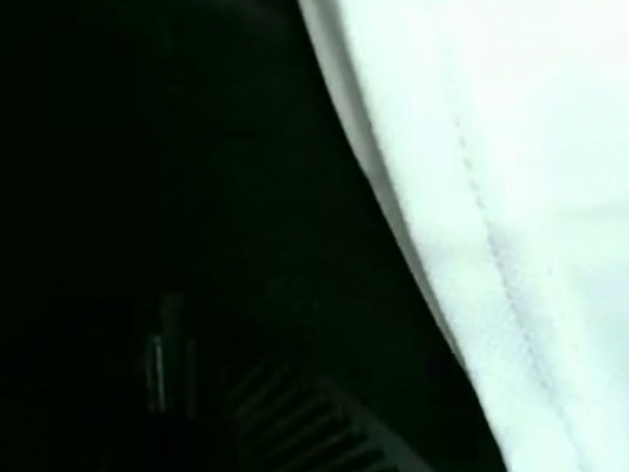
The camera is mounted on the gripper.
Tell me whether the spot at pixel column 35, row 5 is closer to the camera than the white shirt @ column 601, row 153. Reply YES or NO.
YES
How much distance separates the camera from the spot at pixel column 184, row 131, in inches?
4.5 inches
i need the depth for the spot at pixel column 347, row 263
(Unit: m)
0.129 metres
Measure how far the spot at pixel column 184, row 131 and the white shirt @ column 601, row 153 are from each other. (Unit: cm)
7.0 centimetres
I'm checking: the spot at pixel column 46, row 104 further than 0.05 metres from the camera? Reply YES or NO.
YES
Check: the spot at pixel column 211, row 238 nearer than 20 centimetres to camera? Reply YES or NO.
YES
